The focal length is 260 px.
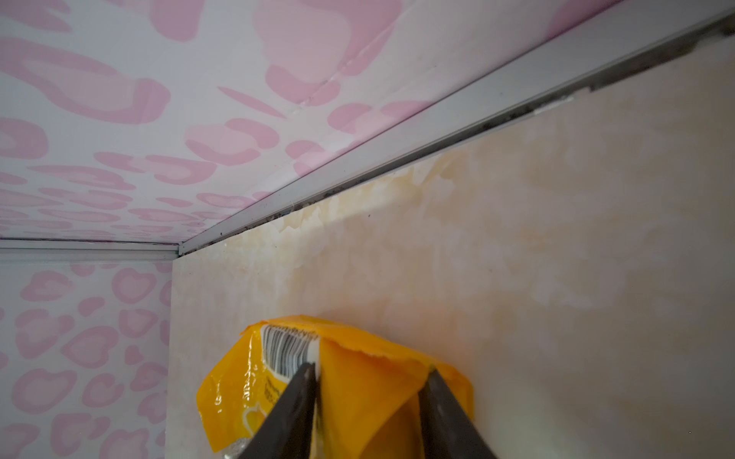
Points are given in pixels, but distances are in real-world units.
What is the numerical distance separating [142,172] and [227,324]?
0.176m

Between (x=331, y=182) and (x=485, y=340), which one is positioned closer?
(x=485, y=340)

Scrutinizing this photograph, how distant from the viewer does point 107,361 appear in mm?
513

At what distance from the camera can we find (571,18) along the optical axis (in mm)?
104

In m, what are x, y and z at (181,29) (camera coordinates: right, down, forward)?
(-0.073, -0.075, 0.101)

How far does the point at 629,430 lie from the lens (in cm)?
7.6

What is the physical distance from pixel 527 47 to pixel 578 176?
0.220 ft

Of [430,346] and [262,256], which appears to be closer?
[430,346]

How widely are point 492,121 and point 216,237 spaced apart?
395 mm

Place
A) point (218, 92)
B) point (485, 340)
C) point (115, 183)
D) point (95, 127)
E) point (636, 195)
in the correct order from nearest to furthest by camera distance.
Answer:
1. point (636, 195)
2. point (485, 340)
3. point (218, 92)
4. point (95, 127)
5. point (115, 183)

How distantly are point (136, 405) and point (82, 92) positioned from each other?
2.175 feet

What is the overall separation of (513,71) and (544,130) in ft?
0.116

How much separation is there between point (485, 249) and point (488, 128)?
5.4cm

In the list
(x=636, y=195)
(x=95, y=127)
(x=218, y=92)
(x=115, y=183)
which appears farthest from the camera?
(x=115, y=183)

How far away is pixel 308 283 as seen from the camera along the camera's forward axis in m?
0.194

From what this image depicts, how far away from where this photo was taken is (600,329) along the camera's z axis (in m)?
0.082

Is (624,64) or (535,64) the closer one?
(624,64)

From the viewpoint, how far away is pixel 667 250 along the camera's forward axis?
0.239 ft

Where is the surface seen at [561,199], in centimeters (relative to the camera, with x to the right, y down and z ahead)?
(6.9, -1.1, 9.1)

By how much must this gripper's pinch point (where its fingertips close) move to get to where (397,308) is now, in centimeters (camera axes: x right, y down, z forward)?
(1.8, -1.2, 4.2)

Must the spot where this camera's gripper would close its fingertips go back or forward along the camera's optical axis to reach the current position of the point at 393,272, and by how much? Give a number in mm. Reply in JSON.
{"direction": "forward", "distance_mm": 45}

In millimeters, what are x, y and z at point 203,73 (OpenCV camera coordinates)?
(-78, -71, 123)

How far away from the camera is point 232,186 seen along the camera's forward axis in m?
0.262

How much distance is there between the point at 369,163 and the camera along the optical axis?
0.173 m

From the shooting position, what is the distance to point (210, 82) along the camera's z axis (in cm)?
12.9

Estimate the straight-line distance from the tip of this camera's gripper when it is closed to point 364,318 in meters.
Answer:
0.058

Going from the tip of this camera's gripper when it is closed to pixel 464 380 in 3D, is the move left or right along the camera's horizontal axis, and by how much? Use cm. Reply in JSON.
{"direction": "right", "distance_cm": 4.2}
